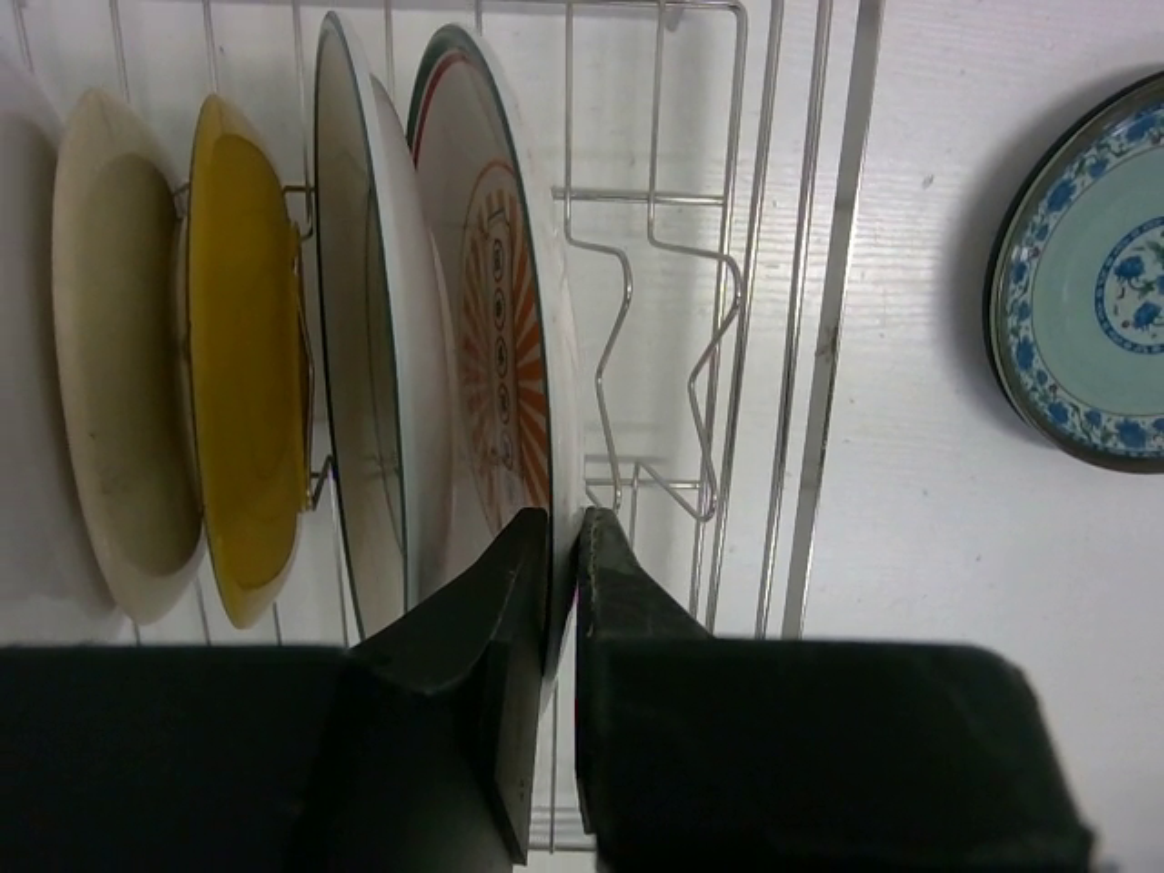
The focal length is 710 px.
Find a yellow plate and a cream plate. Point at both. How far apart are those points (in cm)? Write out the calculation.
Yellow plate: pixel (248, 348), depth ~ 15.8 cm
Cream plate: pixel (119, 348), depth ~ 15.1 cm
Difference in the image plane ~ 2.5 cm
Depth difference = 15.8 - 15.1 = 0.7 cm
Straight-line distance = sqrt(difference in the image plane**2 + depth difference**2) = sqrt(2.5**2 + 0.7**2) = 2.6 cm
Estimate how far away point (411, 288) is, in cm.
12.4
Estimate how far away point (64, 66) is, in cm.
25.6
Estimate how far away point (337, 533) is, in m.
0.311
